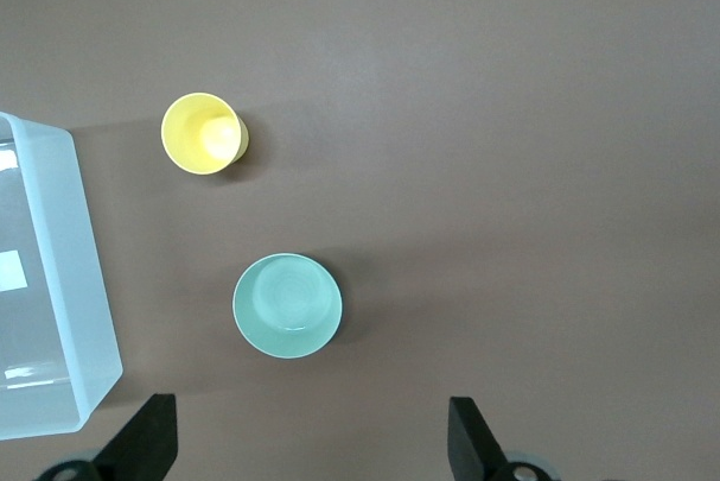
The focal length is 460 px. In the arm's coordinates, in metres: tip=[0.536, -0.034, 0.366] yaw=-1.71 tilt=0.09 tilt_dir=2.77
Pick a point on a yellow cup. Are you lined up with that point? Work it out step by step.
Yellow cup: pixel (204, 135)
Where the gripper would land: (342, 224)
Offset right in the picture ≈ -0.151 m
Offset up in the picture ≈ 0.104 m
Picture right, in the arm's axes = (cos(yaw), sin(yaw)) = (cos(-1.71), sin(-1.71)) = (-0.139, -0.990)
Picture up, in the arm's axes = (-sin(yaw), cos(yaw)) = (0.990, -0.139)
Move = offset right × picture right + offset up × picture up = -0.151 × (-0.139, -0.990) + 0.104 × (0.990, -0.139) = (0.124, 0.135) m
Goal = tip + move = (0.536, -0.034) + (0.124, 0.135) = (0.660, 0.101) m
Length of the move = √(0.124² + 0.135²) = 0.183 m
Lined up (within 0.02 m)? 0.183 ≥ 0.02, so no
